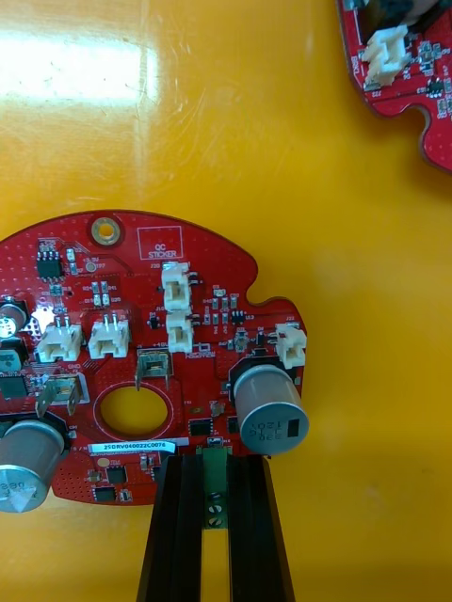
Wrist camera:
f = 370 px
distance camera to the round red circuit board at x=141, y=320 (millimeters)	89
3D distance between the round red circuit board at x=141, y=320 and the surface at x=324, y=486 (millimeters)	83
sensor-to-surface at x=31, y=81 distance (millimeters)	84
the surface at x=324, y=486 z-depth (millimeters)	120
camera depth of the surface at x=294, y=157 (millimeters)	93
